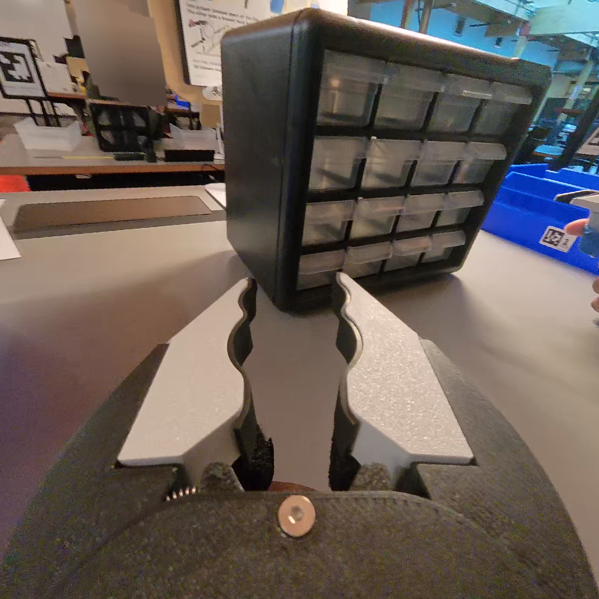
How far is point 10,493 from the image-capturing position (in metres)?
0.15

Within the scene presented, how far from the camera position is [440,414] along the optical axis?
7.1 centimetres

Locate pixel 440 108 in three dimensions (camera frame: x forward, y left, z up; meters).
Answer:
(0.258, -0.116, 0.157)

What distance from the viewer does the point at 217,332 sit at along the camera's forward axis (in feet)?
0.32

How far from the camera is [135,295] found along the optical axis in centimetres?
29.7

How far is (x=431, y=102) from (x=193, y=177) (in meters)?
1.65

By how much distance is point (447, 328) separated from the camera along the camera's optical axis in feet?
1.00

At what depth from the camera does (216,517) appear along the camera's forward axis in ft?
0.16

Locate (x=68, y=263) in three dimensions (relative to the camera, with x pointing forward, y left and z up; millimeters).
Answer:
(330, 252, 38)

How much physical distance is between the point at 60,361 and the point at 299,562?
0.817 feet

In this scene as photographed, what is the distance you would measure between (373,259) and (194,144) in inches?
71.06

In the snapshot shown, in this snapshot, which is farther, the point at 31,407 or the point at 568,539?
the point at 31,407

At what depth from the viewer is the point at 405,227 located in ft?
1.06

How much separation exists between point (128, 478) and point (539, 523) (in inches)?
2.98

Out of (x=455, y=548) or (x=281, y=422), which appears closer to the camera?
(x=455, y=548)

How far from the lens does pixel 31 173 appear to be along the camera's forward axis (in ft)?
4.21

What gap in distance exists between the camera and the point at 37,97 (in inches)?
80.09

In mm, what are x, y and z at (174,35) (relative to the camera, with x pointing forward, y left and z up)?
(465, 185, 390)

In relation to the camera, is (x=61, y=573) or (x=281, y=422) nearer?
(x=61, y=573)

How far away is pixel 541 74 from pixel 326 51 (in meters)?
0.22

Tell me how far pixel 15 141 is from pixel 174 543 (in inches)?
90.86
